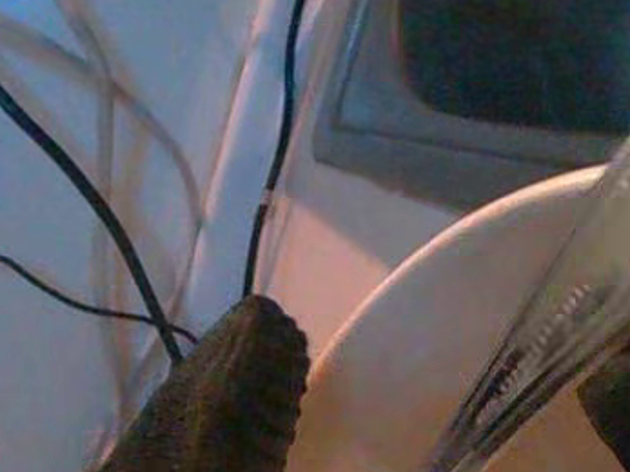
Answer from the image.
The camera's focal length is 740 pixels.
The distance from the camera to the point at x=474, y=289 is 10.8 centimetres.
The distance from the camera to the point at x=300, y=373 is 9.5 centimetres.
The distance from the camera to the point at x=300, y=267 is 39.8 centimetres.
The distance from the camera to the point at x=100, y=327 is 47.0 centimetres.
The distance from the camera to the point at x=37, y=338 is 45.9 centimetres.
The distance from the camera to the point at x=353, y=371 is 12.8 centimetres.
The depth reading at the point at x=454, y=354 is 11.6 centimetres.
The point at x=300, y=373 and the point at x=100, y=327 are 39.9 centimetres apart.
